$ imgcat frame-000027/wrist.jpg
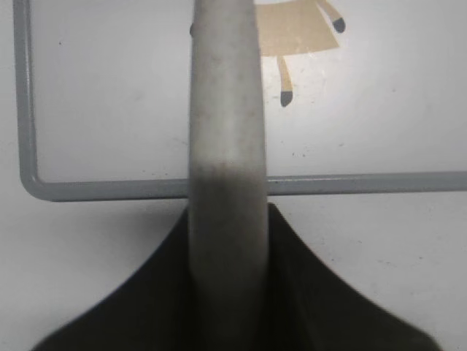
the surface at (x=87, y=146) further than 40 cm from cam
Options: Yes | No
No
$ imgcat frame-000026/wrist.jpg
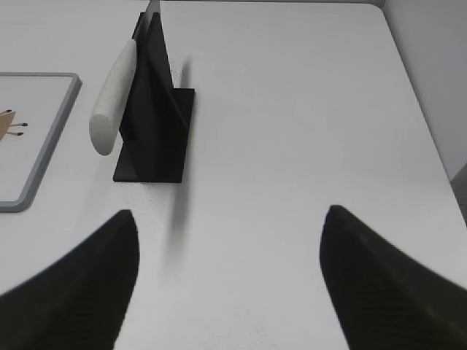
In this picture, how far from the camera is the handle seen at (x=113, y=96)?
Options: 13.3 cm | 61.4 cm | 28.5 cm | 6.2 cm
28.5 cm
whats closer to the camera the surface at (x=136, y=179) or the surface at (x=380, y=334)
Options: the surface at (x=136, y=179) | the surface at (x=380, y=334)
the surface at (x=380, y=334)
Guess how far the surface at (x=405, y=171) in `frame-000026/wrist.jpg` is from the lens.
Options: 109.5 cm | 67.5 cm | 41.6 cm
41.6 cm
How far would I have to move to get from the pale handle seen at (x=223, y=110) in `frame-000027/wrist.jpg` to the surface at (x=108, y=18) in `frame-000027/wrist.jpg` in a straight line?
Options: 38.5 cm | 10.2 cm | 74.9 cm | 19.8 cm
10.2 cm
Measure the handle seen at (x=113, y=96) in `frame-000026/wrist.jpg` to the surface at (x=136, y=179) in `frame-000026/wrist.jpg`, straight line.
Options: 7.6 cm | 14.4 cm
14.4 cm
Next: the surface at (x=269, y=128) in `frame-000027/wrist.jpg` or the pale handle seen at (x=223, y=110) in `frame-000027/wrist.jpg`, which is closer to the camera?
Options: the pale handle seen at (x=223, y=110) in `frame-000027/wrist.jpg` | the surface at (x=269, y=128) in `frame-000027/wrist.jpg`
the pale handle seen at (x=223, y=110) in `frame-000027/wrist.jpg`
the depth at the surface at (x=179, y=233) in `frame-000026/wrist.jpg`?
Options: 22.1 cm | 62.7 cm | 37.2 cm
37.2 cm
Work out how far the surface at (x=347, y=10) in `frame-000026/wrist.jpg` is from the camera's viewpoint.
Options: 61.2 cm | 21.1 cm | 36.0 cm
61.2 cm
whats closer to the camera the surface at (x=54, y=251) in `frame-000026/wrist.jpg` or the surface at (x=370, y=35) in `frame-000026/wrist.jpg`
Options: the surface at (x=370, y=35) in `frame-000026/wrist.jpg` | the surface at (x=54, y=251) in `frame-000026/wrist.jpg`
the surface at (x=54, y=251) in `frame-000026/wrist.jpg`
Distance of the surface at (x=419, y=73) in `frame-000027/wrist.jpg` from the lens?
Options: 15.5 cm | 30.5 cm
15.5 cm
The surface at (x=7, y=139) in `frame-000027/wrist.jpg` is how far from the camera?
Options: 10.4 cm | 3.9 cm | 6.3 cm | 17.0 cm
17.0 cm
